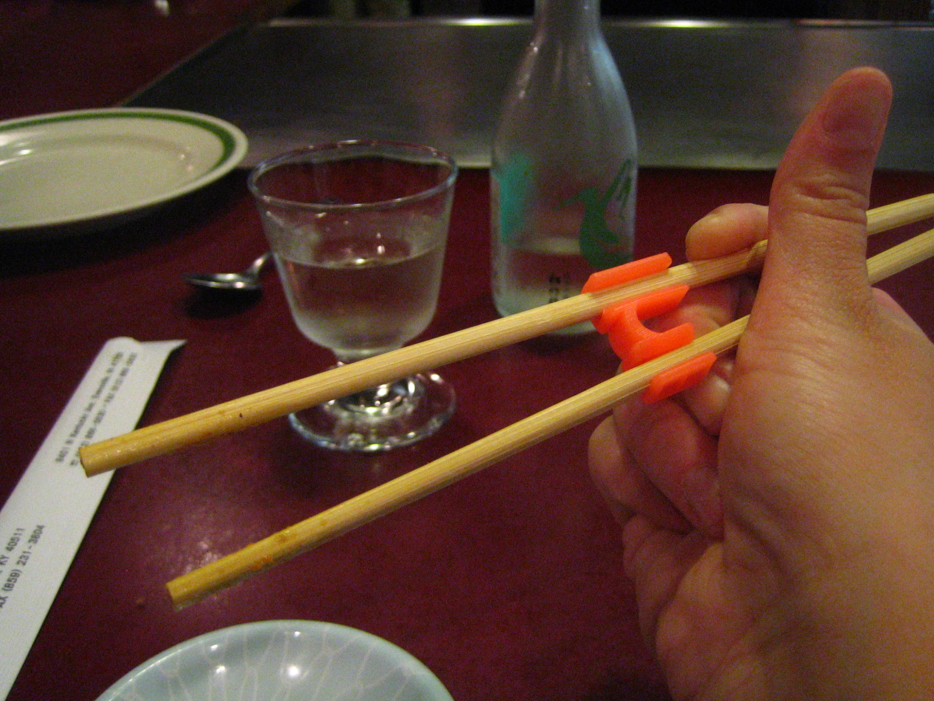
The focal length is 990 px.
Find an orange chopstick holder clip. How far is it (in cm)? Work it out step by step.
Location: (637, 333)
Opposite edges: (610, 345), (689, 288)
Size in the image = sqrt((689 - 610)**2 + (345 - 288)**2) = 97 px
Physical size ~ 2.6 cm
Distance from the camera = focal length * physical size / size in the image = 990 * 2.6 / 97 = 26.5 cm
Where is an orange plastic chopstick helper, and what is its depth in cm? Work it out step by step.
Location: (643, 338)
Opposite edges: (617, 268), (681, 390)
Size in the image = sqrt((681 - 617)**2 + (390 - 268)**2) = 138 px
Physical size ~ 3.7 cm
Distance from the camera = focal length * physical size / size in the image = 990 * 3.7 / 138 = 26.5 cm
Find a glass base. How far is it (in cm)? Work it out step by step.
Location: (378, 416)
Opposite edges: (298, 433), (455, 401)
Size in the image = sqrt((455 - 298)**2 + (433 - 401)**2) = 160 px
Physical size ~ 5.8 cm
Distance from the camera = focal length * physical size / size in the image = 990 * 5.8 / 160 = 35.9 cm
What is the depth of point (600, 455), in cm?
32.2
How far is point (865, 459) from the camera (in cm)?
24.3
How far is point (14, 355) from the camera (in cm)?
40.5
